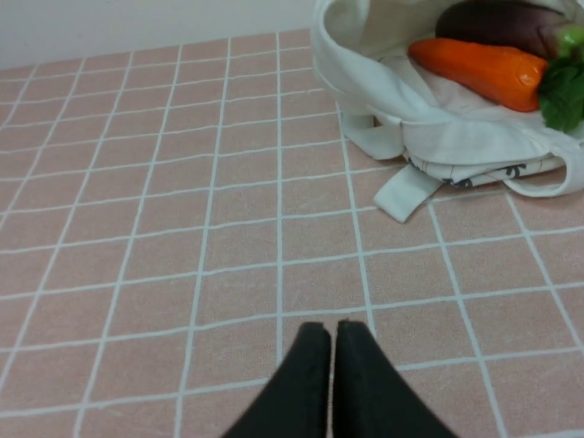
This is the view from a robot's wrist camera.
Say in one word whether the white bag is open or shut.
Open
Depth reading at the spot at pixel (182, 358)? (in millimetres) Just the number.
280
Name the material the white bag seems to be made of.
Soft fabric or cloth
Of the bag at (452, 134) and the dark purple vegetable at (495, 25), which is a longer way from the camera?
dark purple vegetable
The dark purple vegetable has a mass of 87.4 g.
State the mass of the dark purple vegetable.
The dark purple vegetable has a mass of 87.4 g.
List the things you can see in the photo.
A white bag holding an orange carrot-like item, a dark purple vegetable and something leafy and green sits on a tiled surface, with dark gripper fingers in front.
